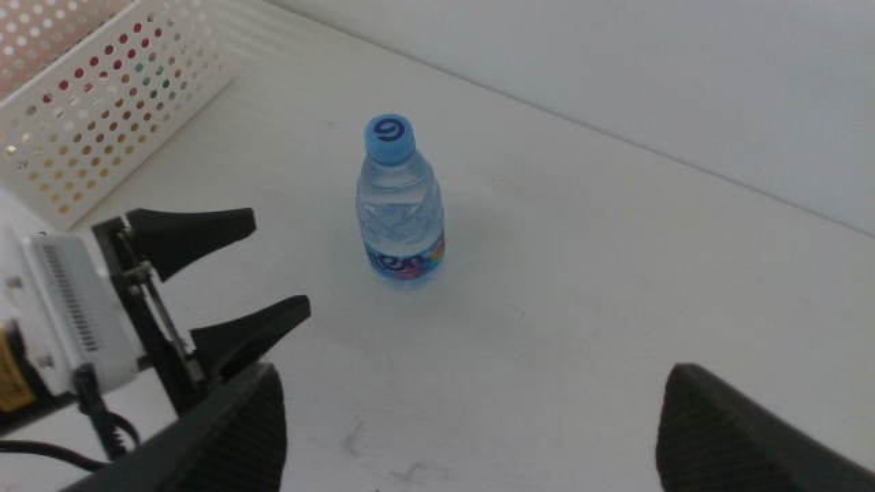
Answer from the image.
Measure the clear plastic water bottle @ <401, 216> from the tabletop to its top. 17.4 cm
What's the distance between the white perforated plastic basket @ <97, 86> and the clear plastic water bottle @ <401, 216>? 28.3 cm
